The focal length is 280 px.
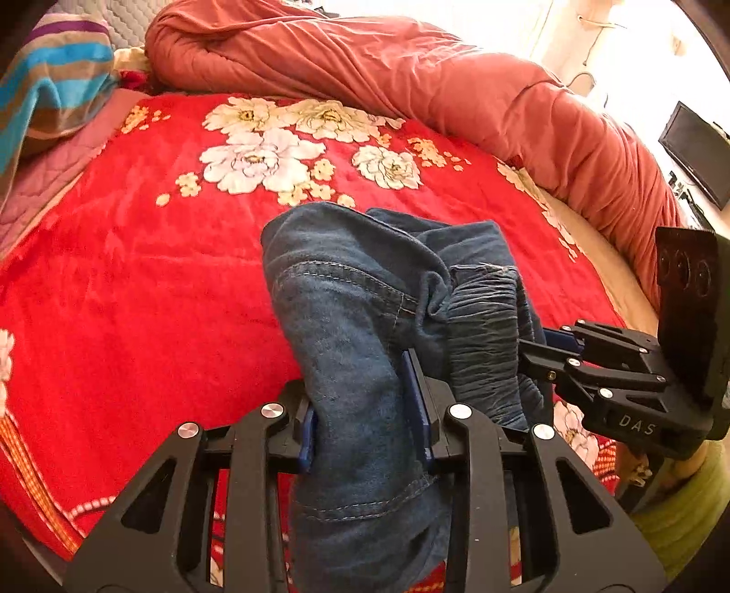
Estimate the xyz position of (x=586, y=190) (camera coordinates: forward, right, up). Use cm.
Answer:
(51.5, 56.5, 25.7)

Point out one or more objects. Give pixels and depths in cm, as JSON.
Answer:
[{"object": "red blanket", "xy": [137, 282], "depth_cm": 18.0}, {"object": "bunched pants", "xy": [365, 291], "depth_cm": 11.7}]

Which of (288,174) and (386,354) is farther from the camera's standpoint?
(288,174)

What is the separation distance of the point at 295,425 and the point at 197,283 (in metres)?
0.172

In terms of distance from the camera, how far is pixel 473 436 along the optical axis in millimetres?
66

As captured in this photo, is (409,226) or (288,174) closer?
(409,226)

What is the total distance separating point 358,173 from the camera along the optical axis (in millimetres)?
345

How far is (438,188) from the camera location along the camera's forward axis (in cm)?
38.2

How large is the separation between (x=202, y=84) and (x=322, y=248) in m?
0.622

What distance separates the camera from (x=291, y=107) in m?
0.420

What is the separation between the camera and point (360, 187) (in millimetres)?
327

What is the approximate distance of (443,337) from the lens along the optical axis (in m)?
0.129

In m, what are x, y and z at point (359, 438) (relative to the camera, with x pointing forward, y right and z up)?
(0.087, -0.002, -0.050)

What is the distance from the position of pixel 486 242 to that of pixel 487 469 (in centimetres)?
17.4

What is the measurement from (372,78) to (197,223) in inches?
17.51

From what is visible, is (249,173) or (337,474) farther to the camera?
(249,173)

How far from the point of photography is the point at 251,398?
0.527 ft

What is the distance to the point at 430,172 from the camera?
1.328 feet
